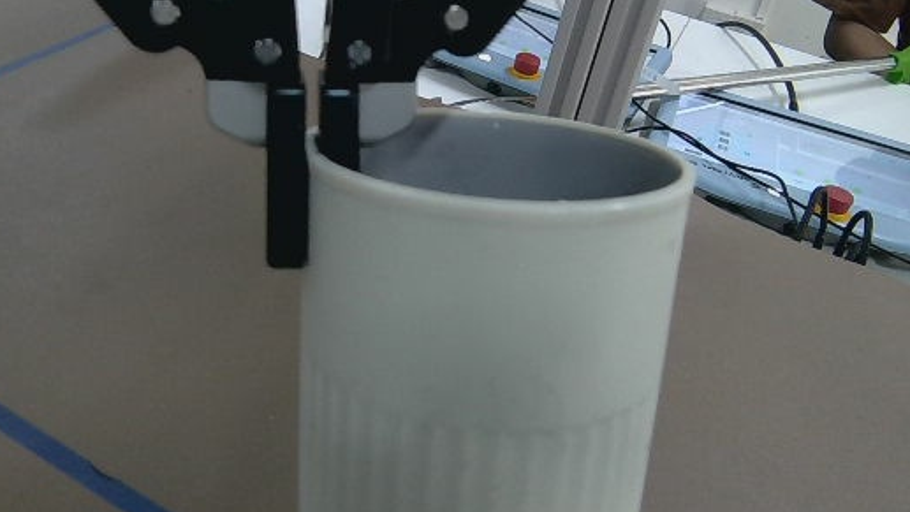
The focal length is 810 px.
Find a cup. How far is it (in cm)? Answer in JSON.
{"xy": [491, 273], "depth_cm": 14.1}
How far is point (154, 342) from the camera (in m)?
0.42
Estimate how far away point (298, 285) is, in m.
0.47
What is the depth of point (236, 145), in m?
0.58
